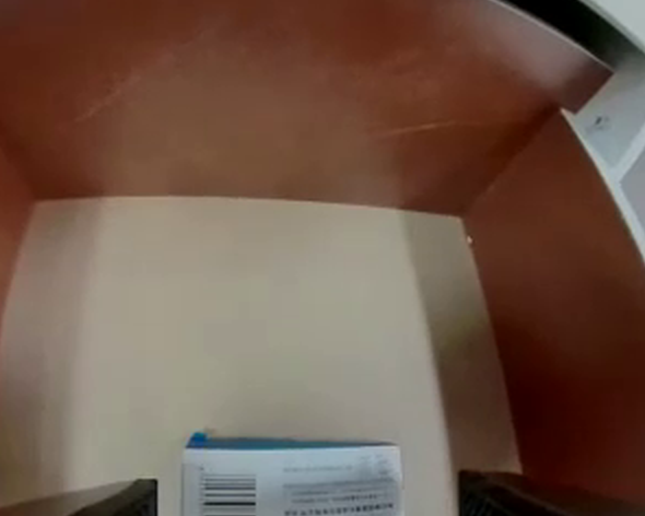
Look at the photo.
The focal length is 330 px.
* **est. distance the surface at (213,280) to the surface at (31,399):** 0.118 m.
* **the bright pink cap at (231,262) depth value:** Not in this picture.
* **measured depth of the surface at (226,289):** 0.181 m.
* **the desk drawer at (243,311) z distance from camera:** 0.176 m.
